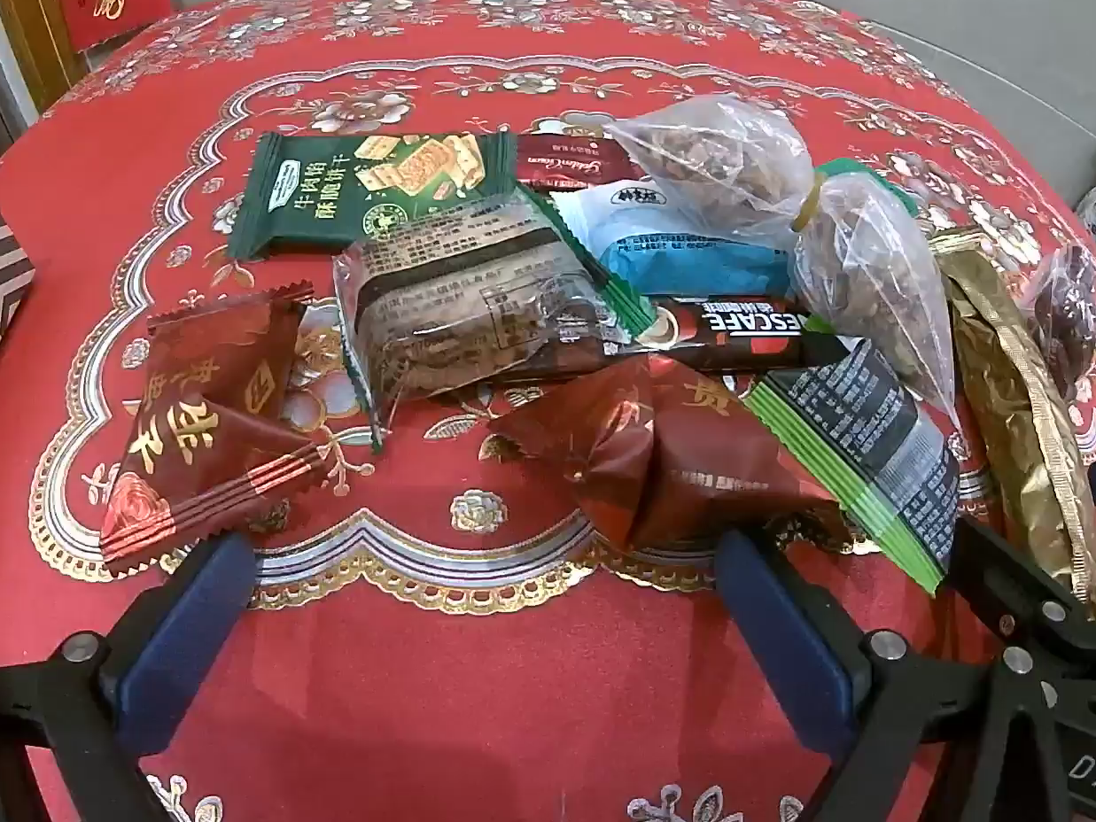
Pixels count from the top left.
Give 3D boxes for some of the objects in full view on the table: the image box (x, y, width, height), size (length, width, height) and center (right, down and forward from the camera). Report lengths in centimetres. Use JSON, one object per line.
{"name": "dark red snack packet", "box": [495, 354, 338, 194], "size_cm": [5.5, 3.8, 3.2], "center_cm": [2.0, 1.3, 11.1]}
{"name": "dark red snack packet", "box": [99, 283, 227, 291], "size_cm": [6.4, 5.4, 3.1], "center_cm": [-7.6, 0.5, 10.8]}

